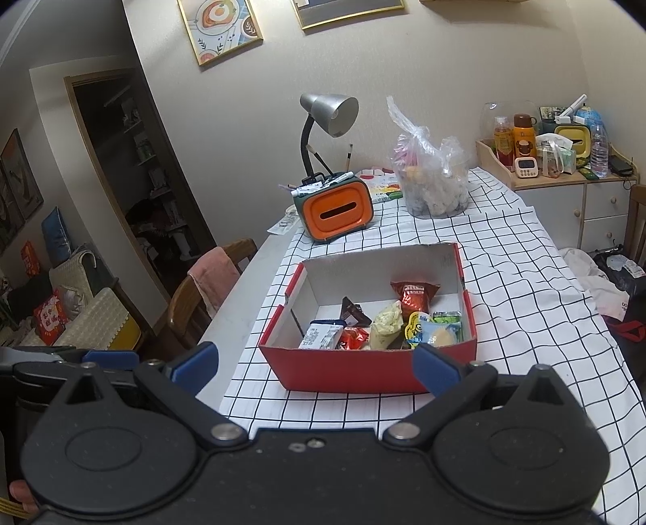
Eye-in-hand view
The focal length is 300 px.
- depth at the spot at pixel (x=171, y=64): 3.1ft
- less depth (the spot at pixel (x=113, y=160) vs the spot at pixel (x=568, y=325)): the spot at pixel (x=568, y=325)
- shallower of the spot at pixel (x=83, y=218) and the spot at pixel (x=154, y=210): the spot at pixel (x=83, y=218)
- closest to lens, the spot at pixel (x=60, y=276) or the spot at pixel (x=551, y=242): the spot at pixel (x=551, y=242)
